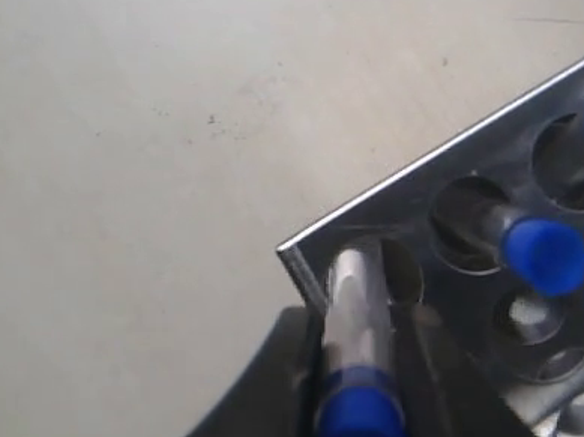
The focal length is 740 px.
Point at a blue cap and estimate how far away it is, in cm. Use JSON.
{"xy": [548, 253], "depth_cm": 12.3}
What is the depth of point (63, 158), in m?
0.263
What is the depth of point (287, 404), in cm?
8.6
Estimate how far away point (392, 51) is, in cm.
24.9
